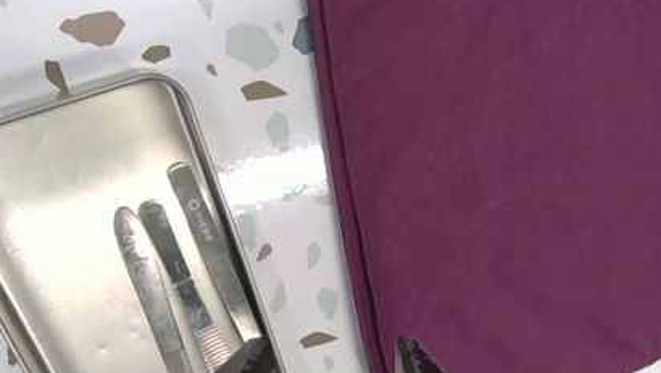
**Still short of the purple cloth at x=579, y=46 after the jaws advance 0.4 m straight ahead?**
No.

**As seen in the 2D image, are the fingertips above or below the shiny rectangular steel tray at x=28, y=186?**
Below.

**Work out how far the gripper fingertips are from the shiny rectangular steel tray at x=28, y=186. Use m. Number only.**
0.151

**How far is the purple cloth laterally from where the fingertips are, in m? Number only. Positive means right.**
0.113

